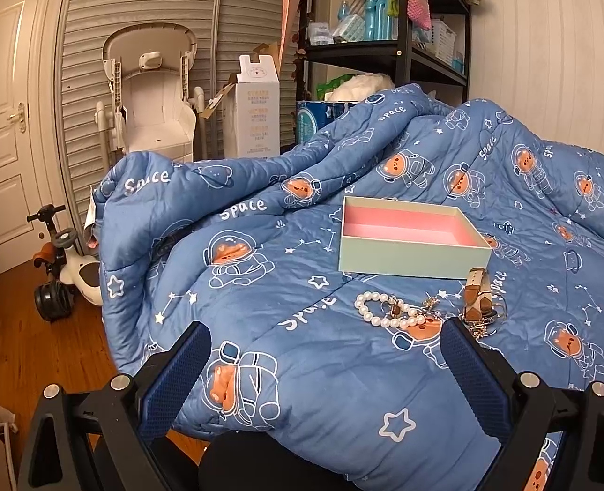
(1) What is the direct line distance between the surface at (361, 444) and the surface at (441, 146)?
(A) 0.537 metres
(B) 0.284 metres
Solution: A
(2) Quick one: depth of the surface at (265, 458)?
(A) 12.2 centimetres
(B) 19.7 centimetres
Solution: B
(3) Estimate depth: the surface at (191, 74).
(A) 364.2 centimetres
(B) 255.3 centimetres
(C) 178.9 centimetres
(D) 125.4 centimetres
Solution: D
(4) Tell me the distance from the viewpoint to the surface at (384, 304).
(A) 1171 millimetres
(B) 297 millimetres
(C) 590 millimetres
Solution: B
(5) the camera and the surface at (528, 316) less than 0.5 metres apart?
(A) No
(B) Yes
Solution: B
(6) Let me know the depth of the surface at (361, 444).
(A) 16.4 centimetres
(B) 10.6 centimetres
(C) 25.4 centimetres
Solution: A
